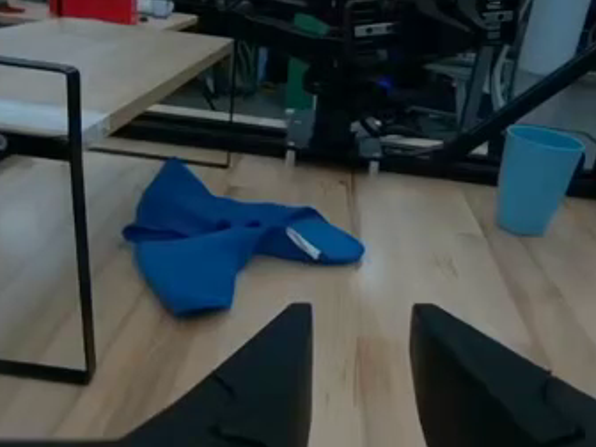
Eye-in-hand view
Would a gripper starting at the left edge of the image have more or less risk of hitting the blue cup than one at the right edge?
A: less
B: more
Answer:
A
With the camera turning leftward, would whatever is at the centre of the current view leave the shot later or earlier than the blue cup?
A: later
B: earlier
Answer:
A
